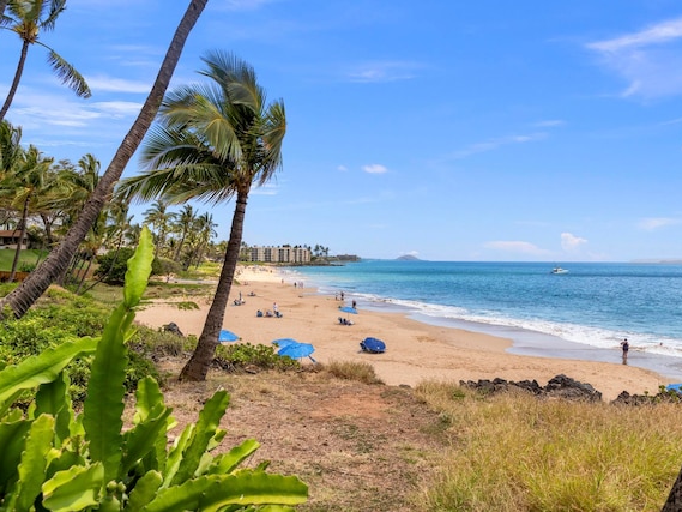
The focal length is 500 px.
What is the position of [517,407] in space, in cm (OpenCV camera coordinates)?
(278, 238, 787)

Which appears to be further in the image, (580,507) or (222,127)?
(222,127)

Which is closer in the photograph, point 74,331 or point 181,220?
point 74,331

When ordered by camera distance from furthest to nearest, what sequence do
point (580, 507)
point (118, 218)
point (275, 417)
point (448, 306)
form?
point (448, 306)
point (118, 218)
point (275, 417)
point (580, 507)

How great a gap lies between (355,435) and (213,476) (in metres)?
5.85

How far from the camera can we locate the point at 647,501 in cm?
419

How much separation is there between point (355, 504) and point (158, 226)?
61.6 metres

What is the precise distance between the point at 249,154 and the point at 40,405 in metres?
8.78

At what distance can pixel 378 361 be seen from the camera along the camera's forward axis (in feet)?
63.5

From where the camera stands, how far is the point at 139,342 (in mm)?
12278

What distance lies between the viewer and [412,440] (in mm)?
6745

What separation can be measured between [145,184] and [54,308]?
5.77m

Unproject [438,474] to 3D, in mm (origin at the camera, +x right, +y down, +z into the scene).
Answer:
(999, 2241, 5150)

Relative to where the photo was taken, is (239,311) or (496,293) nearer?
(239,311)

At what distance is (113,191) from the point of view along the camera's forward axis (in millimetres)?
8816

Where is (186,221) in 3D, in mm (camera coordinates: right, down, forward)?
(-22042, -4951, 72225)

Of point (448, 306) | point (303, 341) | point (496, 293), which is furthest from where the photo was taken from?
point (496, 293)

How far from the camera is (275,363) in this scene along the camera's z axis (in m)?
12.1

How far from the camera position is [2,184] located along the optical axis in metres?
26.3

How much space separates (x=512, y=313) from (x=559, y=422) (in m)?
38.0

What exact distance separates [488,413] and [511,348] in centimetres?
1871

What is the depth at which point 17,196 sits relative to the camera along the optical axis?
27.0m

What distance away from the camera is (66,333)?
913 cm
